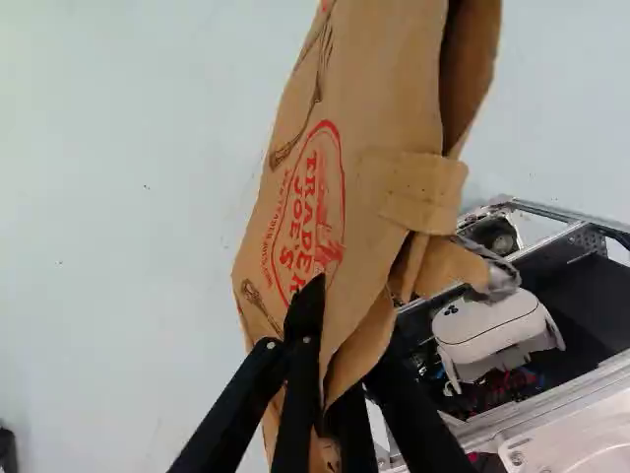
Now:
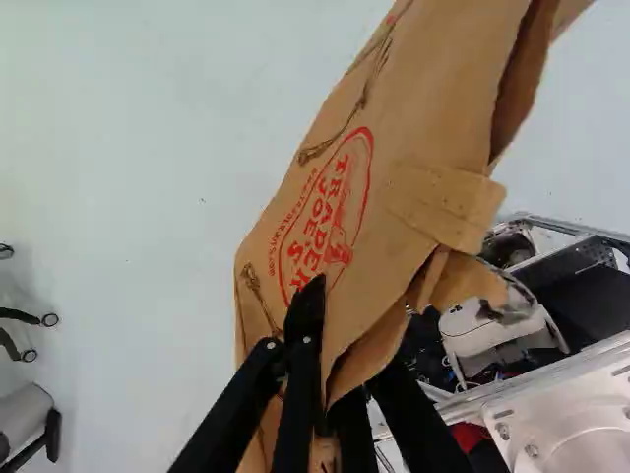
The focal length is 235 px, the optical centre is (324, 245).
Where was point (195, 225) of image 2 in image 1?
[140, 217]
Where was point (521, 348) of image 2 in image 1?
[522, 353]
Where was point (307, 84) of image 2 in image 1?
[267, 41]
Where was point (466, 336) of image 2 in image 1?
[465, 344]
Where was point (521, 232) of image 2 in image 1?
[504, 215]
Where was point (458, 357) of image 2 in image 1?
[454, 363]
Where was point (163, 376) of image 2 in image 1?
[124, 387]
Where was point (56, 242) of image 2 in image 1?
out of view
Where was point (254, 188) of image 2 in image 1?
[210, 172]
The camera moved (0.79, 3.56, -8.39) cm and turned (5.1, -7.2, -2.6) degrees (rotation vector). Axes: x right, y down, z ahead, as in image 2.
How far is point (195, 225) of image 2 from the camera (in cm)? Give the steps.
In image 1: (140, 217)
Lens distortion: small
Without the rotation = (140, 217) rotated by (-5.1, 7.2, 2.6) degrees = (186, 233)
Disparity in x = 186 − 195 = -9 px, too small to triangulate
Estimated depth ≈ 91.8 cm
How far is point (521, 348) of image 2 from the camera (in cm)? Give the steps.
In image 1: (522, 353)
Lens distortion: small
Without the rotation = (522, 353) rotated by (-5.1, 7.2, 2.6) degrees = (585, 408)
Disparity in x = 585 − 521 = 64 px
Pixels from centre = 585 − 324 = 261 px
Depth = (focal length × move right − pixels from centre × move ahead) / disparity = (235 × 0.79 − 261 × (-8.39)) / 64 = (185.65 − (-2189.79)) / 64 = 2375.44 / 64 = 37.1 cm
